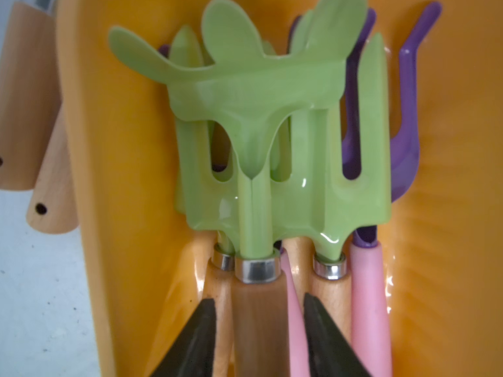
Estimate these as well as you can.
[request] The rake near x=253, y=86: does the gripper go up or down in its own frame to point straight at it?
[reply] It's up in the gripper's frame.
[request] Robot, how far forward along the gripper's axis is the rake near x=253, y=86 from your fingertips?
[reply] About 2.0 cm, forward only.
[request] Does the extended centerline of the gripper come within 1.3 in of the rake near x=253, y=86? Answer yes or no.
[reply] No
